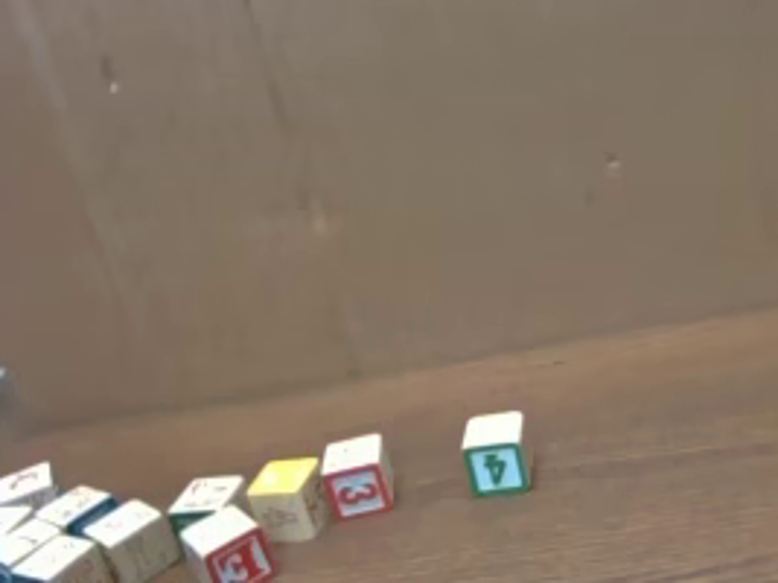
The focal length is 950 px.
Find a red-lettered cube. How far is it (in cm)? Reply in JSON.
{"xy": [354, 464], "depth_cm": 48.0}
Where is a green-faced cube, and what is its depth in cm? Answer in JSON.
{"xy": [496, 464], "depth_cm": 47.8}
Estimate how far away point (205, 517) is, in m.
0.47
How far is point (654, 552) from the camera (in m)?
0.42
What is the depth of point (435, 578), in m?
0.43
